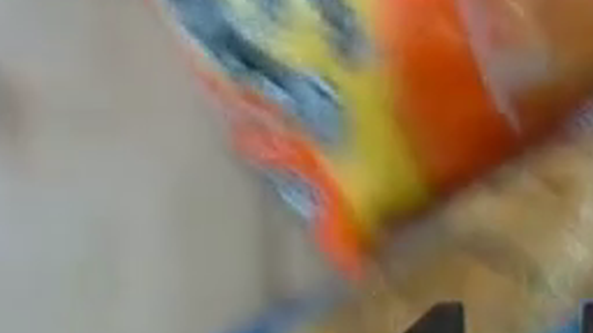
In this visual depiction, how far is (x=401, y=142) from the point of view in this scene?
0.497 ft

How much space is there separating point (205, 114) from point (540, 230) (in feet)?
0.31

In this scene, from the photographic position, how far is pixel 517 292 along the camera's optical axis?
0.13m

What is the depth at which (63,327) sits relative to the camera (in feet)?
0.63

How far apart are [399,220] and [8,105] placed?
11.3 cm

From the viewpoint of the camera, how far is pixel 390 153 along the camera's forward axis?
15.2 centimetres

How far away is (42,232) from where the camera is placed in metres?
0.20

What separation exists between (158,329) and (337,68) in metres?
0.08

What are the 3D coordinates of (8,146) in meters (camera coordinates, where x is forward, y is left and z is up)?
(0.207, 0.070, 0.004)

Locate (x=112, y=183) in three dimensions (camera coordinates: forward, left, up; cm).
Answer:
(19.8, 4.4, -0.5)

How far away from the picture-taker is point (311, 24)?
0.16m

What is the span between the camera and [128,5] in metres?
0.21

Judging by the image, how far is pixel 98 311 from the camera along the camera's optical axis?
0.628 feet

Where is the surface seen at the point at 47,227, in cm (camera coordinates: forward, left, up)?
(19.9, 5.9, -1.5)

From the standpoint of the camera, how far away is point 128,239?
194mm

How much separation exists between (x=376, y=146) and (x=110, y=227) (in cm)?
7.6

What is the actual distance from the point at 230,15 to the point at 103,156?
0.186ft

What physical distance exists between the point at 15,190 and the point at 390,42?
0.10 metres
